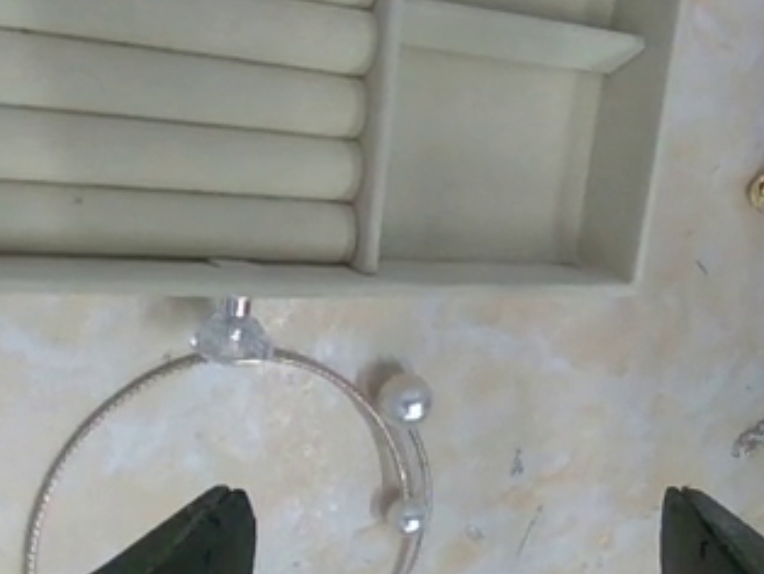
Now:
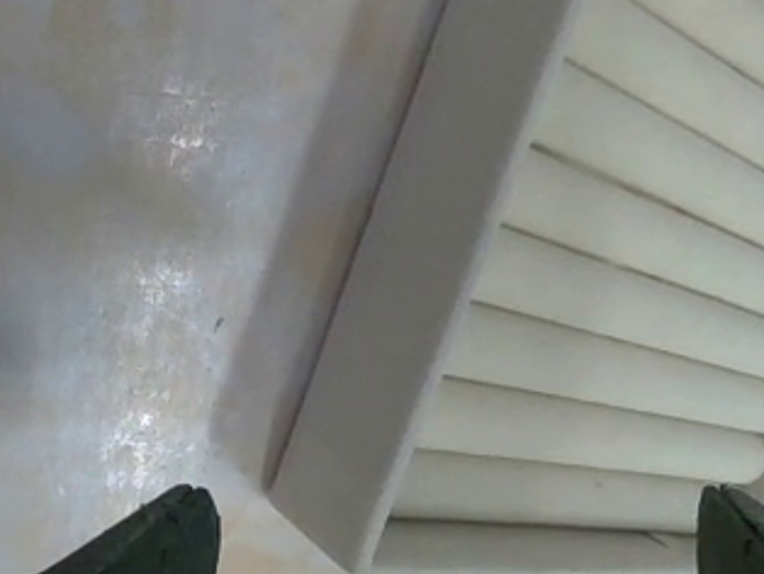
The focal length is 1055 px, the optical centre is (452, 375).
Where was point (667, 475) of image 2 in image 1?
[195, 190]
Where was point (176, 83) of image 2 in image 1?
out of view
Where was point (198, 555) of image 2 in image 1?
on the gripper
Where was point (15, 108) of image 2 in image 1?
out of view
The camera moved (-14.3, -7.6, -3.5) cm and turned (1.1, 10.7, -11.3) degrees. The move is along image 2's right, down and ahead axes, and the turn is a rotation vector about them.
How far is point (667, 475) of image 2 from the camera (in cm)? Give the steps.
Same point in image 1: (195, 190)
Lens distortion: small
With the camera's turn undone = (195, 190) rotated by (-1.1, -10.7, 11.3) degrees = (20, 130)
Shift in x = 20 − 667 = -647 px
Pixels from centre = 20 − 452 = -432 px
Depth = (focal length × move right − pixels from centre × move ahead) ÷ shift = (1055 × (-14.3) − (-432) × (-3.5)) ÷ (-647) = (-15086.5 − 1512) ÷ (-647) = -16598.5 ÷ (-647) = 25.7 cm
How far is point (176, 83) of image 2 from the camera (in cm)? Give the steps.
Same point in image 1: out of view, so can't triangulate
Estimated depth ≈ 15.9 cm
